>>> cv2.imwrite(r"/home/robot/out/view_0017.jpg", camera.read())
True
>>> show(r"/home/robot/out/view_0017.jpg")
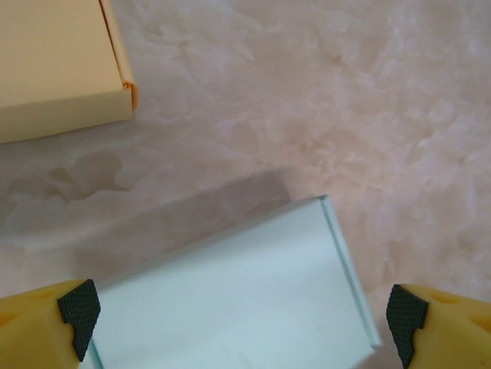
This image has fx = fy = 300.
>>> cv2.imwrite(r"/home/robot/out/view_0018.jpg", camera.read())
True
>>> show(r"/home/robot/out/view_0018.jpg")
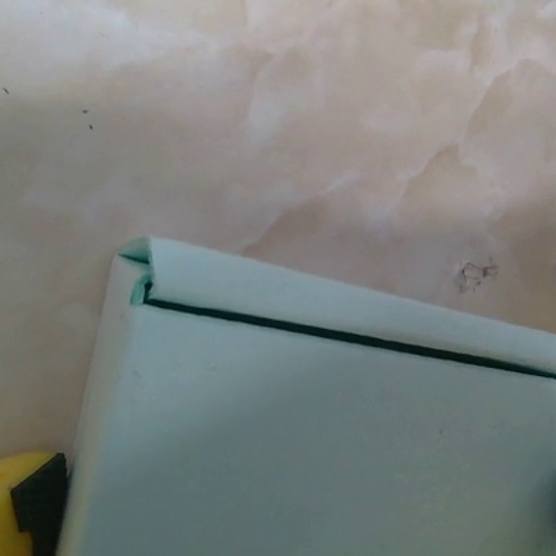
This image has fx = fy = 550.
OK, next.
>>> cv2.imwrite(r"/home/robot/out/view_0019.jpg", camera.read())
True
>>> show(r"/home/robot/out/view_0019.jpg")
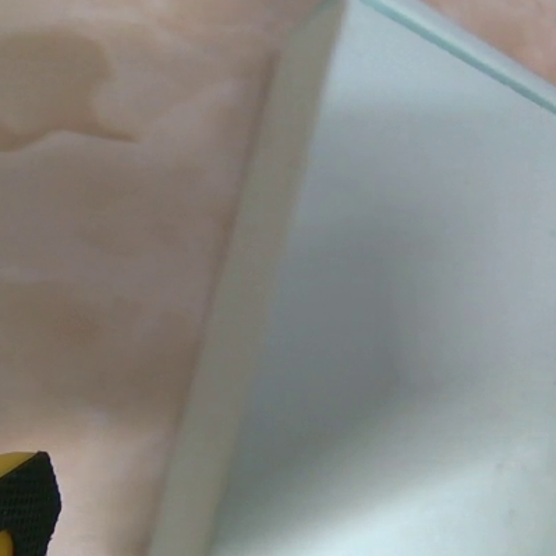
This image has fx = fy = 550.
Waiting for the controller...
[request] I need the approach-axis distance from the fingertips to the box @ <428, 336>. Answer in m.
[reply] Approximately 0.03 m.
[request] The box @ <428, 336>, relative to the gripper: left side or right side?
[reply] Right.
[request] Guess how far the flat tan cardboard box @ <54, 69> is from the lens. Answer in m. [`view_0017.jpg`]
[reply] Approximately 0.14 m.
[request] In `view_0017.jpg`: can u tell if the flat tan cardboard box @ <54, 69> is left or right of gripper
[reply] Left.
